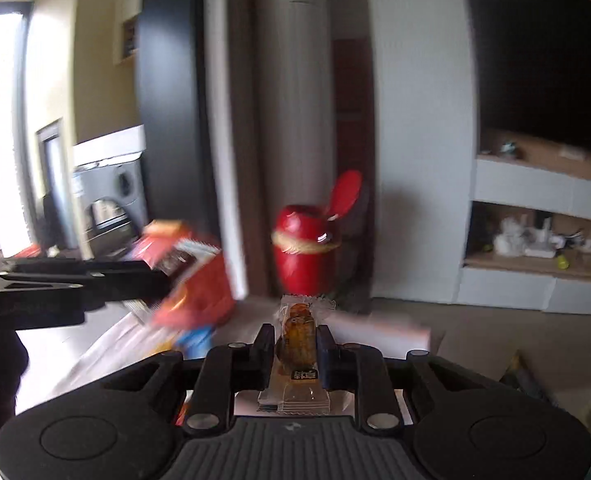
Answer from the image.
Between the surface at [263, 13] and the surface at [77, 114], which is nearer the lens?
That would be the surface at [263, 13].
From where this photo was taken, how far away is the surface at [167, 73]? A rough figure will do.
1.0 m.
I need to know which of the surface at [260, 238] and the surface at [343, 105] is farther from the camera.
I'd go with the surface at [343, 105].
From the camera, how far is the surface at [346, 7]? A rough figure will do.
1.3 m or so.
